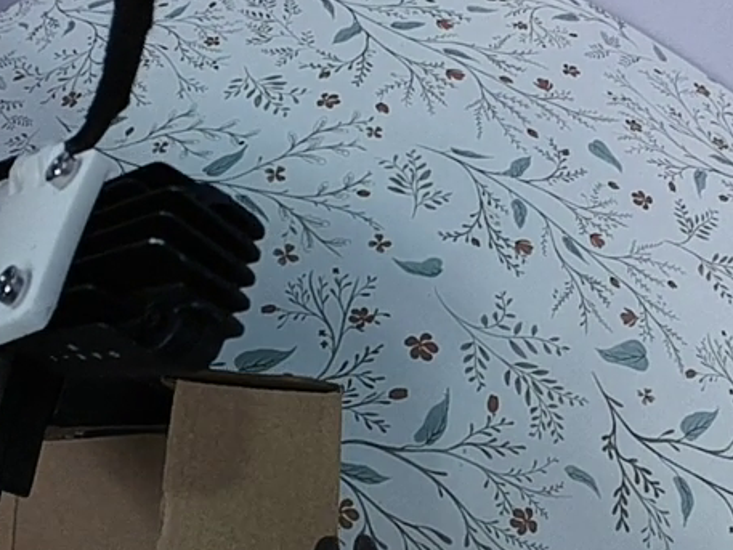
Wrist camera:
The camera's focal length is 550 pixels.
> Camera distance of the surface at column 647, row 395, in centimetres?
27.7 cm.
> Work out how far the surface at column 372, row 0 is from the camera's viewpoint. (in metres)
0.463 m.
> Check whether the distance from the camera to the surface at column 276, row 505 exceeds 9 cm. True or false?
True.
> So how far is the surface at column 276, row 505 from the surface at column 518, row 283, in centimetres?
21.4 cm.
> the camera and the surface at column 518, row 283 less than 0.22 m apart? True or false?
False.
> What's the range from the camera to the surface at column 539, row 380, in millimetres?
279 mm.
